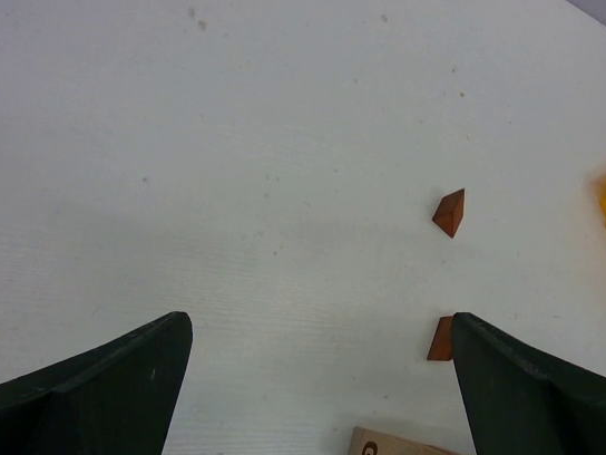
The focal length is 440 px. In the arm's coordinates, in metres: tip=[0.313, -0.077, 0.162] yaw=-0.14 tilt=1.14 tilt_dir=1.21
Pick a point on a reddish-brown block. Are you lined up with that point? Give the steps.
Reddish-brown block: at (448, 216)
Where the gripper would land if it went straight down: (214, 363)
Offset right in the image ≈ 0.200 m
Offset up in the image ≈ 0.138 m
Image right, in the arm's axes = (cos(yaw), sin(yaw)) = (cos(-0.14), sin(-0.14)) = (0.990, -0.140)
Image up, in the arm's axes = (-sin(yaw), cos(yaw)) = (0.140, 0.990)
Move = offset right × image right + offset up × image up = 0.200 × (0.990, -0.140) + 0.138 × (0.140, 0.990) = (0.217, 0.109) m
New position = tip + move = (0.313, -0.077) + (0.217, 0.109) = (0.530, 0.032) m
Length of the move = √(0.217² + 0.109²) = 0.243 m
Lined up (within 0.02 m)? 0.243 ≥ 0.02, so no
